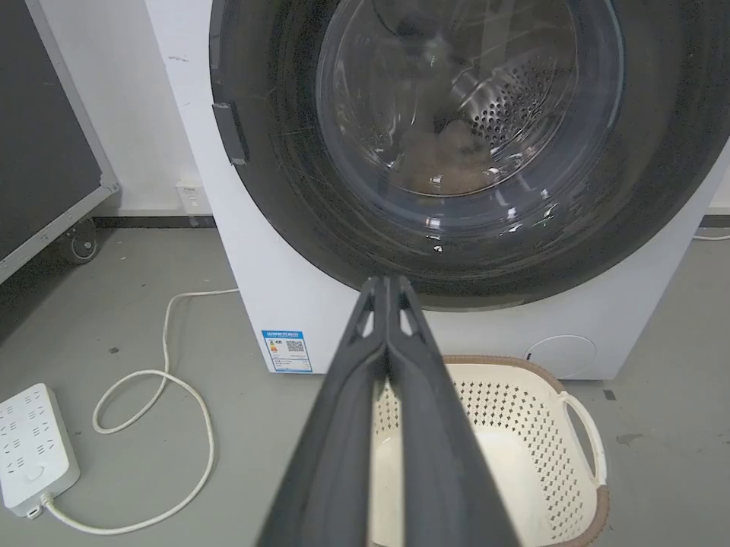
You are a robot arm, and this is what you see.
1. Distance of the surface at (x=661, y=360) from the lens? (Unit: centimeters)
~66 centimeters
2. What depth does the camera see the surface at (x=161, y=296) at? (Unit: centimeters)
~95 centimeters
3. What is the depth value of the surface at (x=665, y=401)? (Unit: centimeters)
~60 centimeters
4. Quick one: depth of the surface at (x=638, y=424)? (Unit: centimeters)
~58 centimeters
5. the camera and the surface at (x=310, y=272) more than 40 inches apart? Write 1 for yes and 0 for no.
0
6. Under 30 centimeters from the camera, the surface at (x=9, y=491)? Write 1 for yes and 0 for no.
0
